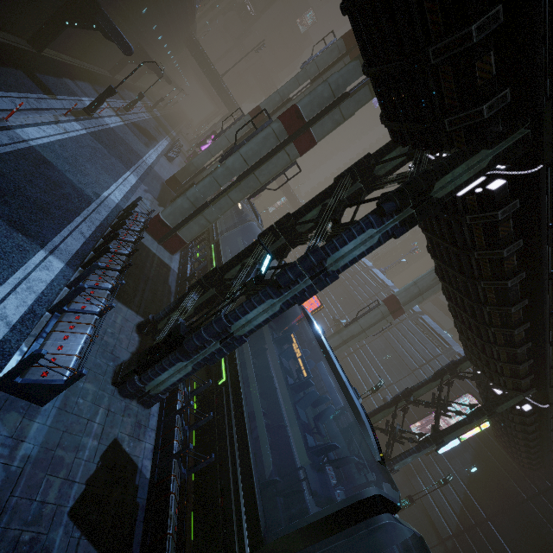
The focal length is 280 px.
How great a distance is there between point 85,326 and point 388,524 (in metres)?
8.18

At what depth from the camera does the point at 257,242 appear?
9.05 meters

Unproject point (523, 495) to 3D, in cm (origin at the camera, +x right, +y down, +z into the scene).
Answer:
(1793, 1592, 2009)

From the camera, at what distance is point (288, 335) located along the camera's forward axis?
9750 millimetres

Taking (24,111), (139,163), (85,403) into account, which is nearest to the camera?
(85,403)

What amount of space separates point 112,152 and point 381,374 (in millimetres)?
32674

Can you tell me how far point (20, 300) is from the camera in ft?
22.4

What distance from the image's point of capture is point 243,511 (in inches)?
258

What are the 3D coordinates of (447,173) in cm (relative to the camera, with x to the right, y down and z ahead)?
(392, -237, 634)

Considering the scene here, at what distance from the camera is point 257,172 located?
582 inches

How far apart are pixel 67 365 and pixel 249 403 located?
6.34 m

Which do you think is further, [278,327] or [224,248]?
[224,248]

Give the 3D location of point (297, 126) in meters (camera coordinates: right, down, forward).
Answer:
(1.08, -7.62, 14.05)

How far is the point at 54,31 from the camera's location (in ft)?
56.1

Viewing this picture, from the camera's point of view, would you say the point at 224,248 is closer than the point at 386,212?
No

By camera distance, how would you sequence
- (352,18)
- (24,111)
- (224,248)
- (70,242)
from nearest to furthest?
(352,18)
(70,242)
(24,111)
(224,248)

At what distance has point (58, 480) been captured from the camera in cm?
532

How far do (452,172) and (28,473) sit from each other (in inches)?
413

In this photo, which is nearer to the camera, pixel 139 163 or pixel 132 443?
pixel 132 443

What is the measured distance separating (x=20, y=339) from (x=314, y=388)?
2066 centimetres

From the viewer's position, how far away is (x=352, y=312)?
4003 centimetres

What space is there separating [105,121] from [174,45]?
3469cm

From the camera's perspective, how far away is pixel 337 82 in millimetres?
13477
